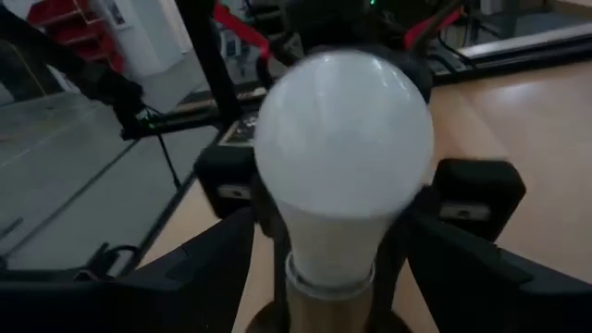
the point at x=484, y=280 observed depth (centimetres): 6.5
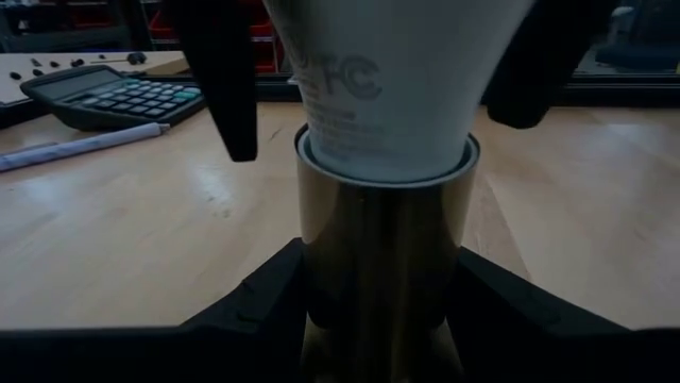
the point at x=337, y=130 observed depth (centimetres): 6.8
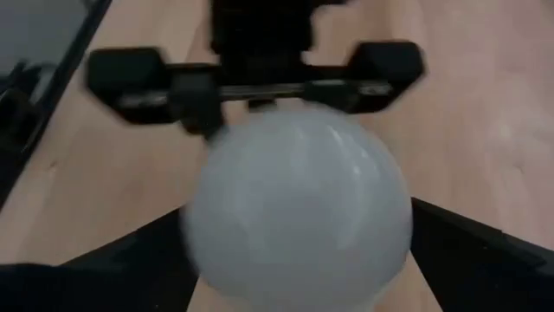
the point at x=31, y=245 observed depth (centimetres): 23.8
